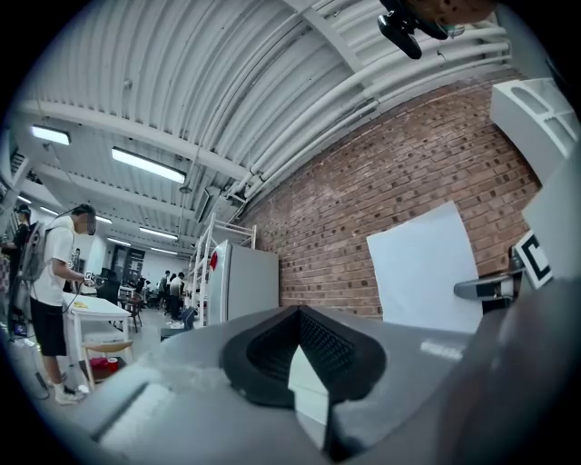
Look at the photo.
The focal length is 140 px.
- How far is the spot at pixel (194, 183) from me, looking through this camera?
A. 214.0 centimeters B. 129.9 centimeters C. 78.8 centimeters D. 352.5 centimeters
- A. 214.0 centimeters
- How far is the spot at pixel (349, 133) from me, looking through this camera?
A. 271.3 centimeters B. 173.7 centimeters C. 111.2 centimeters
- C. 111.2 centimeters
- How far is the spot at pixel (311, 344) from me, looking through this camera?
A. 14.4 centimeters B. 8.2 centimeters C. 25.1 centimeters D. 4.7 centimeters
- B. 8.2 centimeters
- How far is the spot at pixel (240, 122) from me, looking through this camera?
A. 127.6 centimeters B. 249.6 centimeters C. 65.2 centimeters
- A. 127.6 centimeters
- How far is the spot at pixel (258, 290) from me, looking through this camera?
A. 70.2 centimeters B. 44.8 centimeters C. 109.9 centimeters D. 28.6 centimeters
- C. 109.9 centimeters
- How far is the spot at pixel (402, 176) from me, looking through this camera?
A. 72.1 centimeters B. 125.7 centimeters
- A. 72.1 centimeters
